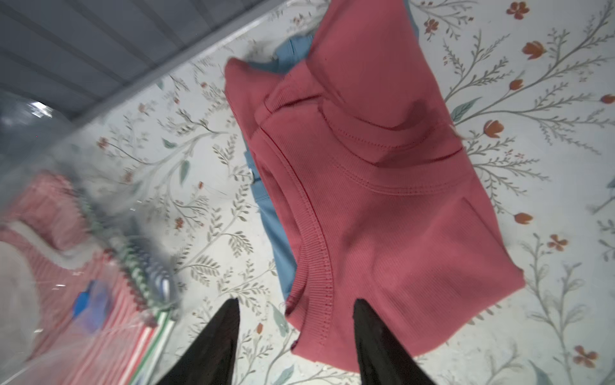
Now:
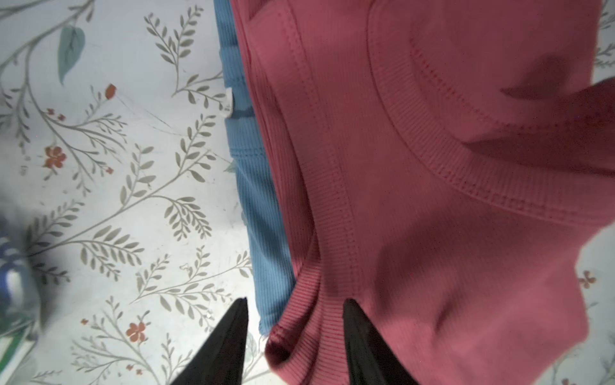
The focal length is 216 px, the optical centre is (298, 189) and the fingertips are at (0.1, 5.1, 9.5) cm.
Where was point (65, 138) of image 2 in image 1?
[183, 212]
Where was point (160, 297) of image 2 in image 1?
[230, 294]
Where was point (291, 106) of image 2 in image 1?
[276, 170]
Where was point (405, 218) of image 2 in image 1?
[349, 215]
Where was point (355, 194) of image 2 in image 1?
[317, 207]
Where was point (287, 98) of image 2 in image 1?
[273, 167]
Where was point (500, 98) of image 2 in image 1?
[389, 133]
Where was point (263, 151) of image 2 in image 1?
[268, 196]
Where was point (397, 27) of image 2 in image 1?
[318, 120]
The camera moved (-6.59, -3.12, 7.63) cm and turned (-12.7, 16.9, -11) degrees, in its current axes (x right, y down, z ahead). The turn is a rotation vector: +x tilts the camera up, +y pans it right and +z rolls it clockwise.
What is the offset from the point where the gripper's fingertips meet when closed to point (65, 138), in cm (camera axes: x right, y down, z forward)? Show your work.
In image 1: (183, 212)
Lens distortion: small
Without the rotation = (183, 212) rotated by (12.7, -16.9, 11) degrees = (82, 128)
Disparity in x = 82 - 65 = 17 px
Pixels from centre = 82 - 298 = -216 px
Depth = (focal length * move right - pixels from centre * move ahead) / disparity = (216 * (-6.59) - (-216) * 7.63) / 17 = (-1423.44 - (-1648.08)) / 17 = 224.64 / 17 = 13.2 cm
Right of the camera ~ -14.3 cm
Down from the camera ~ -2.8 cm
Offset = (right, down, depth) - fingertips = (-14.3, -2.8, 13.2) - (0.1, 5.1, 9.5) = (-14.4, -7.9, 3.7) cm
Would closing now pinch that exact spot? no
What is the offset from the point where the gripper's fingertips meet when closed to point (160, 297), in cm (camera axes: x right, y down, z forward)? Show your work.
In image 1: (230, 294)
Lens distortion: small
Without the rotation = (230, 294) rotated by (12.7, -16.9, 11) degrees = (143, 229)
Disparity in y = 229 - 297 = -68 px
Pixels from centre = 229 - 189 = 40 px
Depth = (focal length * move down - pixels from centre * move ahead) / disparity = (216 * (-3.12) - 40 * 7.63) / (-68) = (-673.92 - 305.2) / (-68) = -979.12 / (-68) = 14.4 cm
Right of the camera ~ -9.2 cm
Down from the camera ~ 6.8 cm
Offset = (right, down, depth) - fingertips = (-9.2, 6.8, 14.4) - (0.1, 5.1, 9.5) = (-9.3, 1.7, 4.9) cm
Would closing now pinch that exact spot? no
